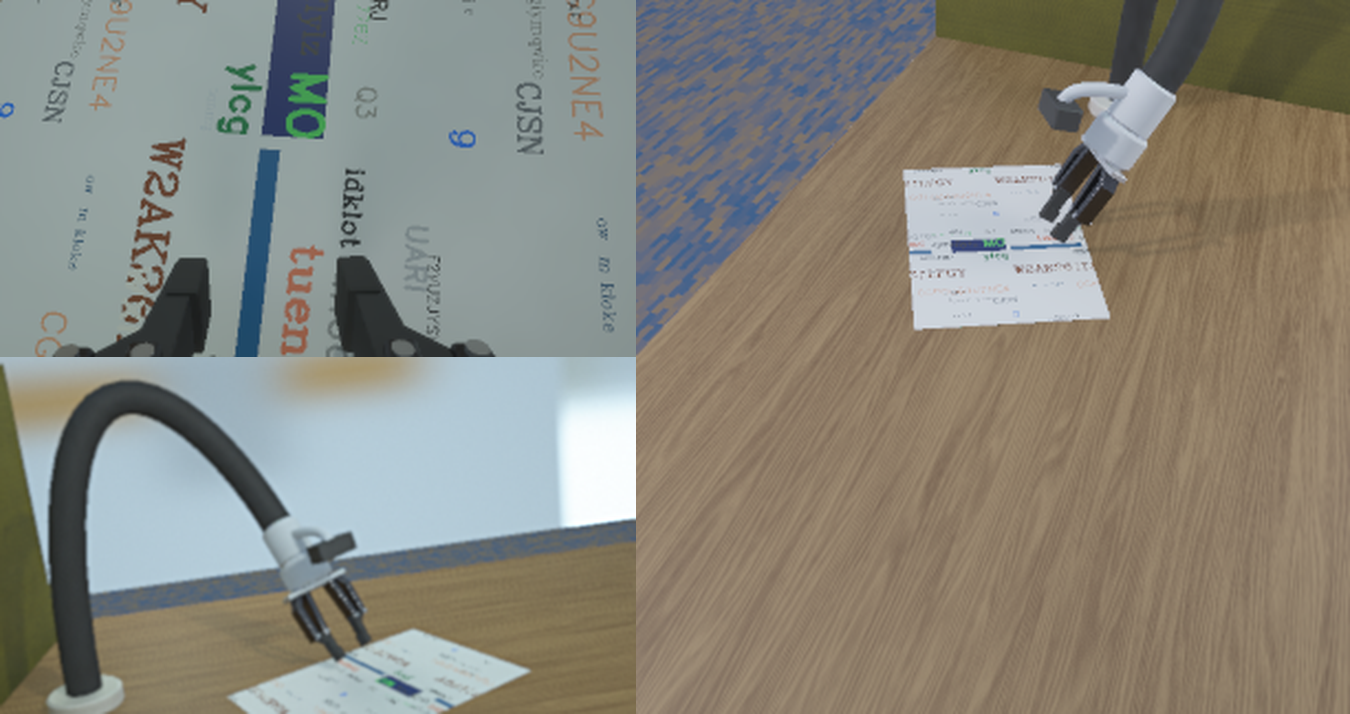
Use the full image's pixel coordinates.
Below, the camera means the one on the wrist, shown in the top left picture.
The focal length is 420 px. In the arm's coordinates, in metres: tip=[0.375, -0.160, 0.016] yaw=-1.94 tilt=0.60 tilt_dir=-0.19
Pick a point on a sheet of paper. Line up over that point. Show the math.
Sheet of paper: pixel (419, 133)
Where the gripper would land if lowered straight down: (279, 284)
Offset right in the image: about 0.050 m
Offset up in the image: about 0.053 m
Image right, in the arm's axes = (cos(yaw), sin(yaw)) = (cos(-1.94), sin(-1.94)) = (-0.361, -0.933)
Image up, in the arm's axes = (-sin(yaw), cos(yaw)) = (0.933, -0.361)
Move = offset right * image right + offset up * image up = 0.050 * (-0.361, -0.933) + 0.053 * (0.933, -0.361) = (0.031, -0.066) m
Target = tip + move = (0.375, -0.160) + (0.031, -0.066) = (0.406, -0.226) m
Length of the move = sqrt(0.031^2 + (-0.066)^2) = 0.073 m
Lined up to begin with (within 0.02 m)? 0.073 >= 0.02, so no
